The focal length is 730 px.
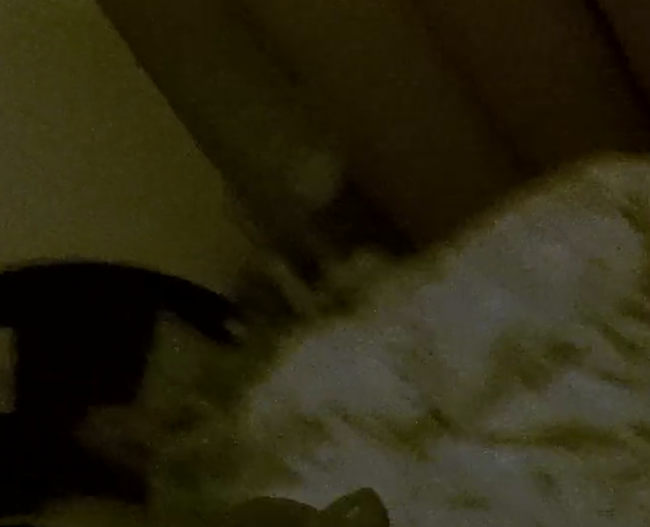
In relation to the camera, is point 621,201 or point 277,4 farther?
point 277,4

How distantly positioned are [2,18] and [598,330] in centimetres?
155.8

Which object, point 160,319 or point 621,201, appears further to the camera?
point 160,319

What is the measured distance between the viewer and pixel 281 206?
1.966 m

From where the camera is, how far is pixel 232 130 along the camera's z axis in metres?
2.030

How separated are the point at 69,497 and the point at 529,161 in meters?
1.369

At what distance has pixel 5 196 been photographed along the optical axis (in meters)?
1.420

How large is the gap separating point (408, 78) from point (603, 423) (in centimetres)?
134.6

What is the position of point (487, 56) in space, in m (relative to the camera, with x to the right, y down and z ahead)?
(0.400, -0.537, 1.784)

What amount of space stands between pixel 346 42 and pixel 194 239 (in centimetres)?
64.0

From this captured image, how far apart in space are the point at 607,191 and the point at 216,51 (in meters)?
1.261

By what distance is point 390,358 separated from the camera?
0.956m

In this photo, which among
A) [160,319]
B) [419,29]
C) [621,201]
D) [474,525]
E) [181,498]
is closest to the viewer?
[474,525]

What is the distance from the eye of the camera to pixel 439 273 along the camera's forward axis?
110.0cm

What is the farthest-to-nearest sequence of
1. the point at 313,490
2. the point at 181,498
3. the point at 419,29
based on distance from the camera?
the point at 419,29, the point at 181,498, the point at 313,490

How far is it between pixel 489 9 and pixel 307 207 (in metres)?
0.702

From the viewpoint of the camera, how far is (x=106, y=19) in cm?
197.1

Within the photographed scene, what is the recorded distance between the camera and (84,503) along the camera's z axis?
1.157m

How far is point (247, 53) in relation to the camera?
6.337ft

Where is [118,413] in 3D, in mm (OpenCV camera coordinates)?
(-361, 252, 1226)

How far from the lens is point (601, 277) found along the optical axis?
2.570 ft

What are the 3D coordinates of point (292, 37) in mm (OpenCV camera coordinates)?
(-86, -604, 1885)

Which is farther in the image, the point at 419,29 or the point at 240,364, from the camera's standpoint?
the point at 419,29
